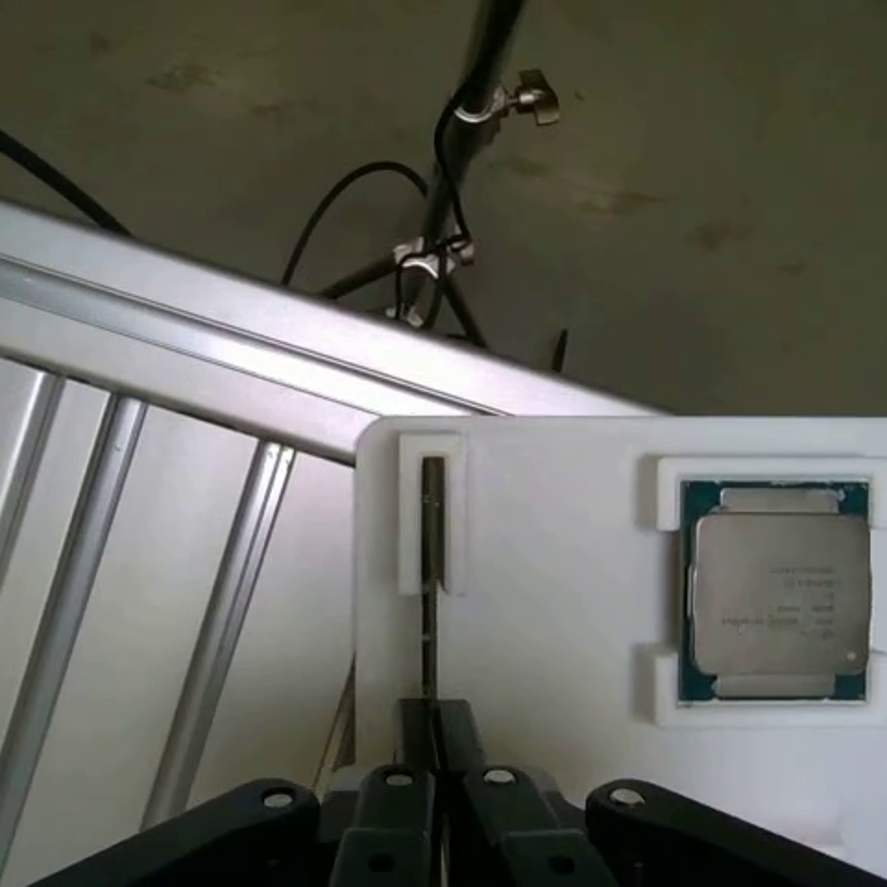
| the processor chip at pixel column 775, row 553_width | 4.4 centimeters |
